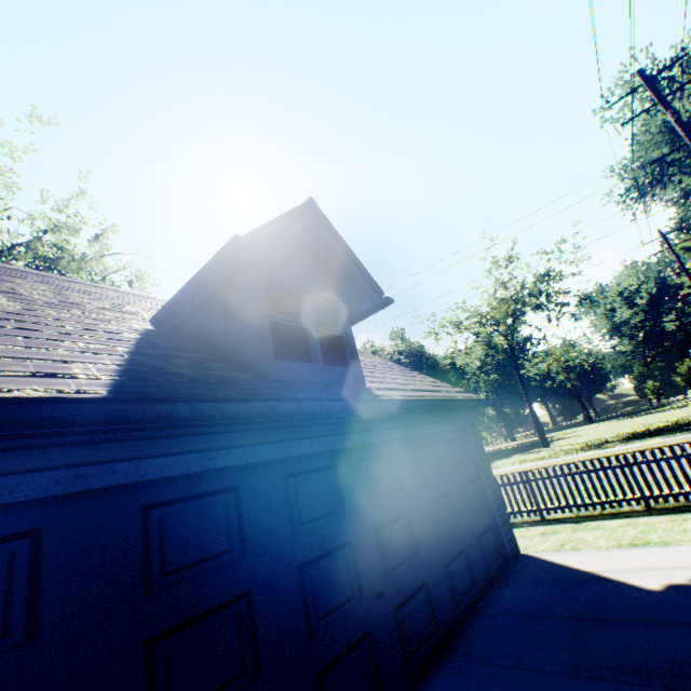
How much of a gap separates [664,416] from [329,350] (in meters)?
50.9

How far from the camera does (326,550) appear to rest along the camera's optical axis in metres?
3.94

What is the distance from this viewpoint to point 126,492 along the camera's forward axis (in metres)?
2.74

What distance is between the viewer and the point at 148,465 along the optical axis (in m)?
2.88

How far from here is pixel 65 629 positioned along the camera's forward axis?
2211 mm

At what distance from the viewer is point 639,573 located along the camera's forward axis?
546cm

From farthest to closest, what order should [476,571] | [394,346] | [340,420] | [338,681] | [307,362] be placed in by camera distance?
1. [394,346]
2. [476,571]
3. [307,362]
4. [340,420]
5. [338,681]

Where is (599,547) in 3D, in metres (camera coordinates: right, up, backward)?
(5.06, -4.03, -6.88)

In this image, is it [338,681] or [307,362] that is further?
[307,362]

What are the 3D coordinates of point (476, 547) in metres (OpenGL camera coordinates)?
(2.45, -3.78, -6.45)

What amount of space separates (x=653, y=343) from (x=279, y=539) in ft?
289

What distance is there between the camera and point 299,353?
5.43 m

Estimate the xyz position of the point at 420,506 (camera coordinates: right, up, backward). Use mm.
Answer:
(1222, -2628, -5625)

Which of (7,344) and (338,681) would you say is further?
(338,681)

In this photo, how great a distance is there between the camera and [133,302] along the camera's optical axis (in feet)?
23.9

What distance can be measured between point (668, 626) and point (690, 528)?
3.97m

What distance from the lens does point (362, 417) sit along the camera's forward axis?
17.4ft

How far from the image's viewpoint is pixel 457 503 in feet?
21.5

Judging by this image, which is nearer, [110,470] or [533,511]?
[110,470]

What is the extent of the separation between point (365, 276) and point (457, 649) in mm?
5785

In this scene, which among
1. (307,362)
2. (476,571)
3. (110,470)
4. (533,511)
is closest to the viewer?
(110,470)

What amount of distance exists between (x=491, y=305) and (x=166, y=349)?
39059 millimetres

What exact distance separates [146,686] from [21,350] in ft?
9.16
